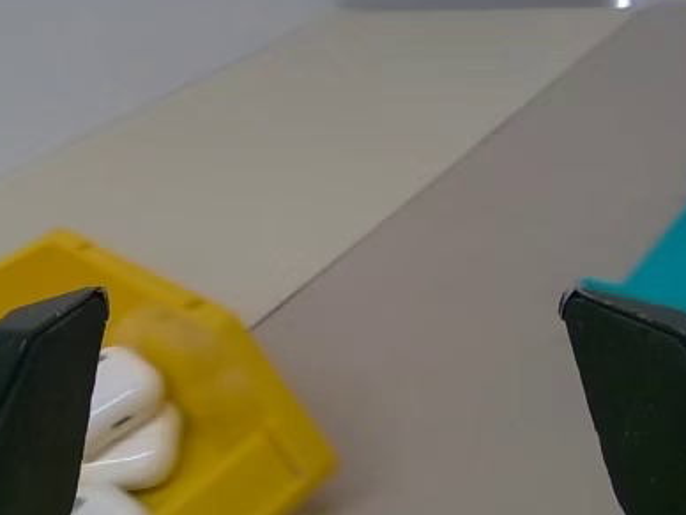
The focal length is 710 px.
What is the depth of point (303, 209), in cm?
44.8
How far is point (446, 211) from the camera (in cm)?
40.9
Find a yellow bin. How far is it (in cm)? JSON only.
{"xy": [255, 453], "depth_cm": 22.2}
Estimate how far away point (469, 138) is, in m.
0.49
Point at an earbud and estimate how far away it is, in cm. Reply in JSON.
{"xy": [133, 462], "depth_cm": 24.6}
